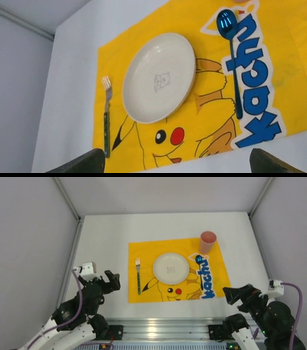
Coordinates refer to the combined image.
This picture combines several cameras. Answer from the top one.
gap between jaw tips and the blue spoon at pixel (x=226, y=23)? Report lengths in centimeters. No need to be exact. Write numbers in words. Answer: thirty-five centimetres
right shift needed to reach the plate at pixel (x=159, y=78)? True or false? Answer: false
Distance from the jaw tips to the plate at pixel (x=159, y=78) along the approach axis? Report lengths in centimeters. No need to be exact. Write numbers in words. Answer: thirty-two centimetres
